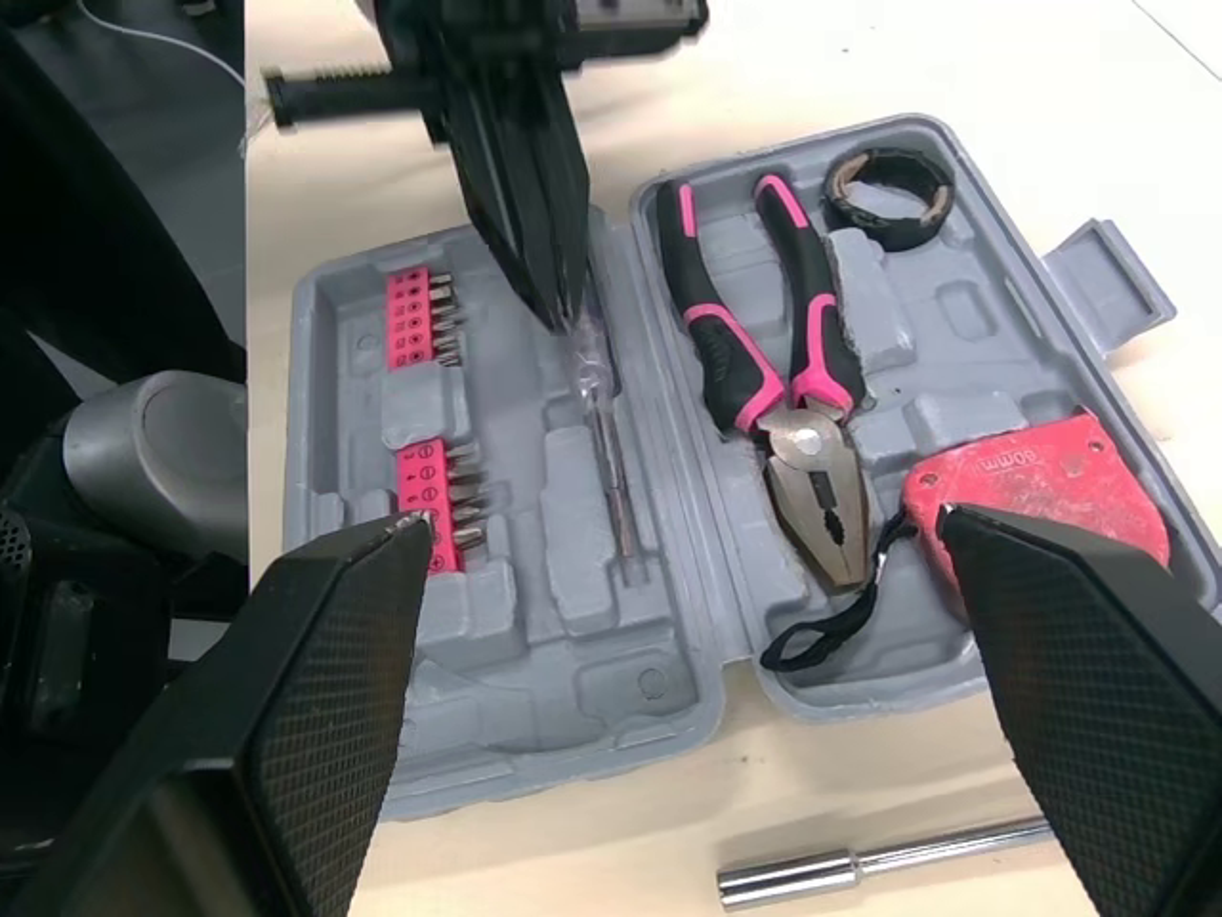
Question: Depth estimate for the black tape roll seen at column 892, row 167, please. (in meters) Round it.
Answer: ~0.27 meters

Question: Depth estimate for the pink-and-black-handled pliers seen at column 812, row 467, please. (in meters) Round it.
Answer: ~0.21 meters

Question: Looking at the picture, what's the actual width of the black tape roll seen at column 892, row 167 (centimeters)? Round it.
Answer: ~4 centimeters

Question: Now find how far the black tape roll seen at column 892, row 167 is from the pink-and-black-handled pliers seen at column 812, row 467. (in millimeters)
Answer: ~130 millimeters

